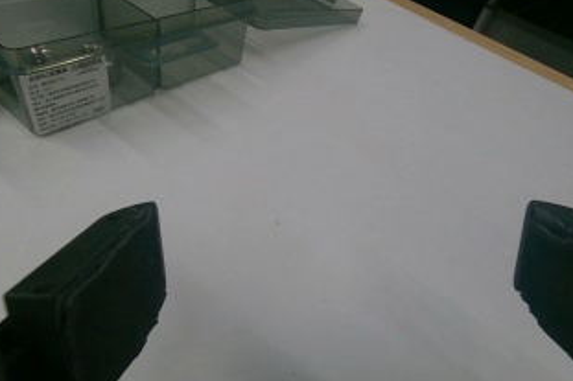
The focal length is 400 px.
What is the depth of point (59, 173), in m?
0.159
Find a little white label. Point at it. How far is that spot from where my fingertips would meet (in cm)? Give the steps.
Where the fingertips would meet: at (335, 216), depth ≈ 11.2 cm
Little white label: at (67, 92), depth ≈ 16.6 cm
Forward = object depth − fingertip depth = 16.6 − 11.2 = 5.4 cm
Right of the fingertips ≈ -10.7 cm
Down from the fingertips ≈ -4.8 cm
Total distance = √(forward² + right² + down²) = √(5.4² + (-10.7)² + (-4.8)²) = 12.9 cm
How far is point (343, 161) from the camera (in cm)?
20.7
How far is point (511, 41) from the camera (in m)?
1.454
